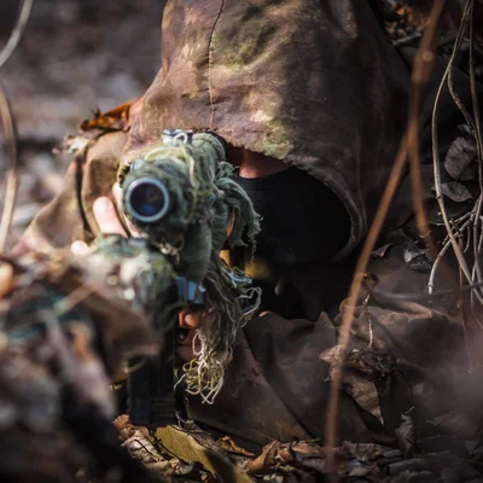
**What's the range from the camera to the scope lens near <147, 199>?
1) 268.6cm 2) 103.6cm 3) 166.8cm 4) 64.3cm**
2)

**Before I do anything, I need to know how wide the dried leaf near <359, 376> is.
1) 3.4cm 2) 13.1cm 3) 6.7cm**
3)

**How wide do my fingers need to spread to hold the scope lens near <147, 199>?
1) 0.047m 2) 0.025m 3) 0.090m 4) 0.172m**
1)

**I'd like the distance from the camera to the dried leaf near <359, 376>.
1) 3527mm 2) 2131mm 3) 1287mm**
3)

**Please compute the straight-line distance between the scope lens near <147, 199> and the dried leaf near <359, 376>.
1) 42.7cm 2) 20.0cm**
1)

